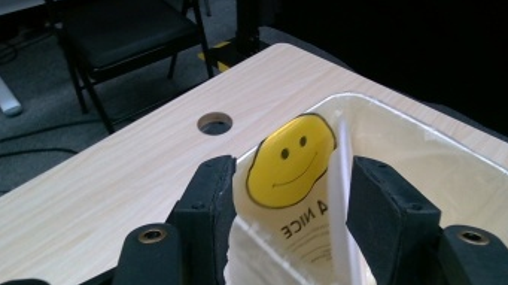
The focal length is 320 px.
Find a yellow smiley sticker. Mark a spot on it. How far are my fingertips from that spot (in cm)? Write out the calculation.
Where the fingertips would meet: at (292, 188), depth ≈ 11.4 cm
Yellow smiley sticker: at (289, 160), depth ≈ 24.1 cm
Ahead = object depth − fingertip depth = 24.1 − 11.4 = 12.7 cm
Right of the fingertips ≈ 0.9 cm
Down from the fingertips ≈ -1.3 cm
Straight-line distance = √(ahead² + right² + down²) = √(12.7² + 0.9² + (-1.3)²) = 12.8 cm
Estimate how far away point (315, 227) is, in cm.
28.2
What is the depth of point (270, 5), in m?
1.626
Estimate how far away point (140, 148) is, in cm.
42.2
